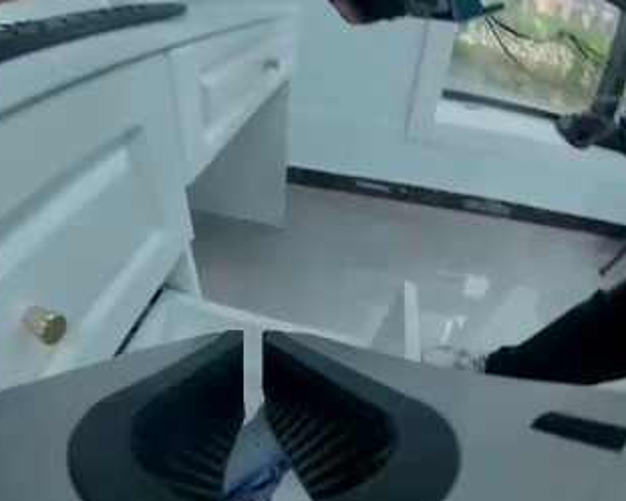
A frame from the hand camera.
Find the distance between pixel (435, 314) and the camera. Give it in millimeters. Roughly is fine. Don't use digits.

nine hundred eighty-five millimetres

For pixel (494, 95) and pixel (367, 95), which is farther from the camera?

pixel (494, 95)

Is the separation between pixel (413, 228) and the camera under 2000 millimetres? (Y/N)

Y

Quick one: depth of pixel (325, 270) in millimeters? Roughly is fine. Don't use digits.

one thousand forty-four millimetres

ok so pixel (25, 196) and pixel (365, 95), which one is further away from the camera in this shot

pixel (365, 95)

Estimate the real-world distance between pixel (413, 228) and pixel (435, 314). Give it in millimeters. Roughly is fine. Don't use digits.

three hundred seventy-seven millimetres

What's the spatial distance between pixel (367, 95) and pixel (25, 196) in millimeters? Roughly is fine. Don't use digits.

one thousand one hundred five millimetres

